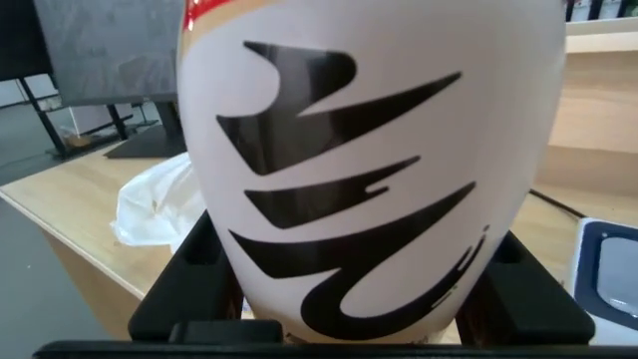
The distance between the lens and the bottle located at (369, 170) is 2 in.
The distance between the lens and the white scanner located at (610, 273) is 9 in.
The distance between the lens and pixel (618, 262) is 9 in.
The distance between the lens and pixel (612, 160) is 18 in.
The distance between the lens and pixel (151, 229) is 14 in.
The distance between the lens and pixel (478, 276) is 3 in.
